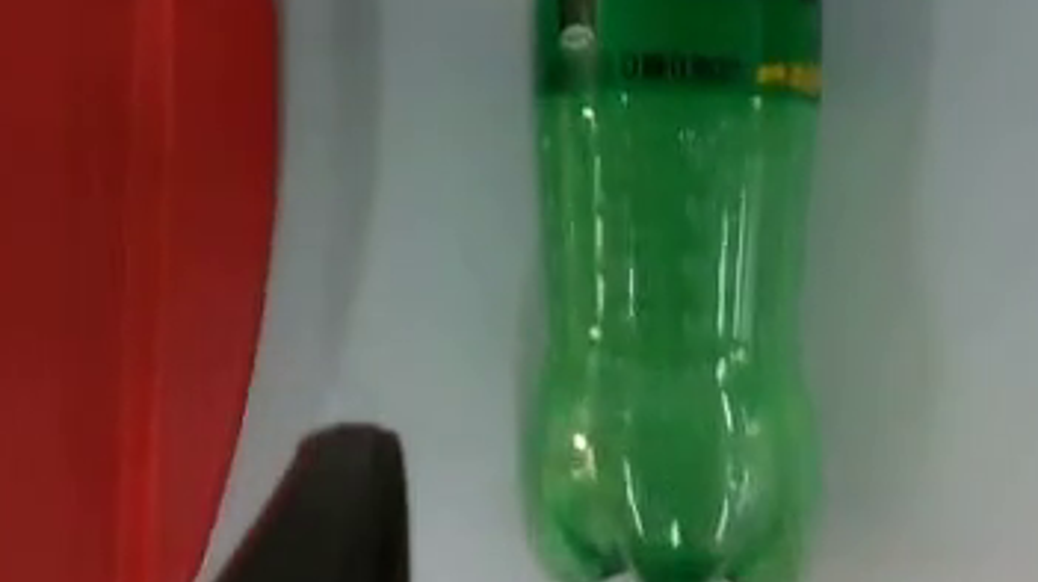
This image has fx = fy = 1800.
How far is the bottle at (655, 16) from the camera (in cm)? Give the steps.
True size: about 5.8 cm
Edges: (536, 15), (817, 19)
Size in the image = sqrt((817 - 536)^2 + (19 - 15)^2) = 281 px
Depth = focal length * true size / size in the image = 1800 * 5.8 / 281 = 37.2 cm
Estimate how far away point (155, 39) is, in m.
0.41
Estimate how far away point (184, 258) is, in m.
0.40
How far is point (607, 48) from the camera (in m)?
0.36
